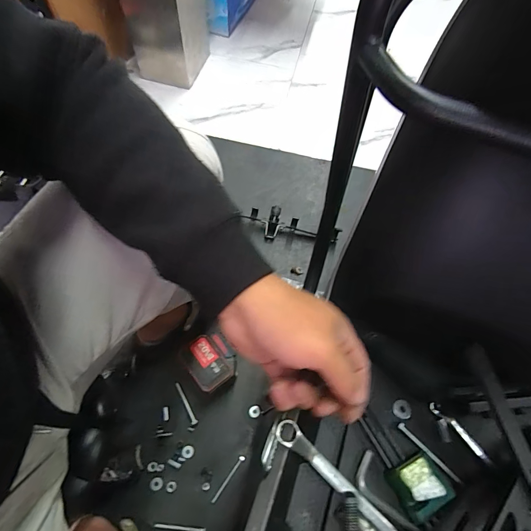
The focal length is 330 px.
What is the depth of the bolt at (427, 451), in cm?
39.8
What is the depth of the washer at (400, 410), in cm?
42.5
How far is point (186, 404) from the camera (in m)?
0.722
